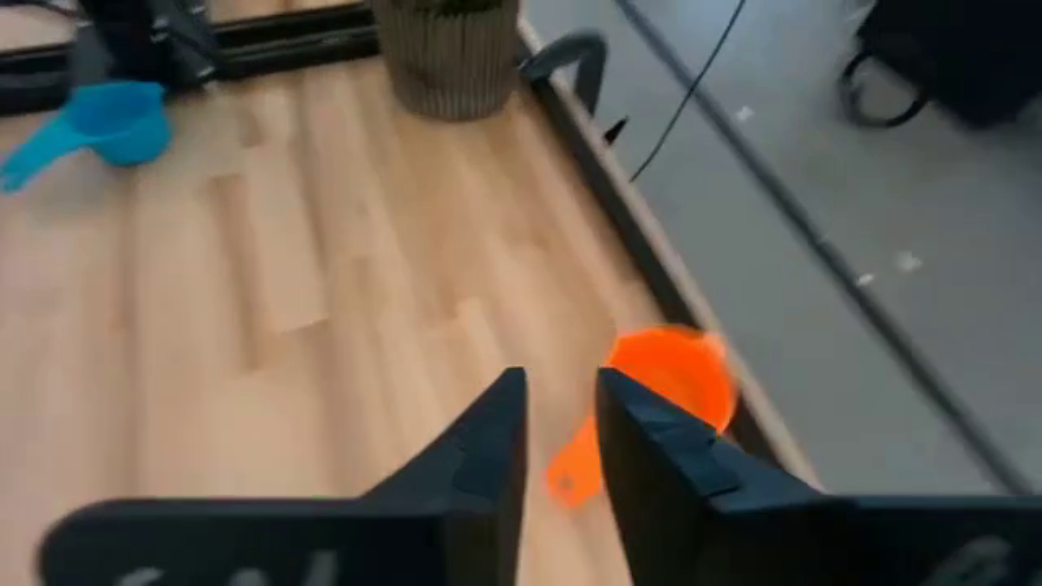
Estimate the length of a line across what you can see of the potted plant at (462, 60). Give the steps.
True span ~ 12.0 cm
Edges: (386, 60), (513, 60)
Span in the image = 513 - 386 = 127 px
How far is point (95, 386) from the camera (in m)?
0.368
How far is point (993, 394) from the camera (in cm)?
142.6
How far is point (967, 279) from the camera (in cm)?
162.8
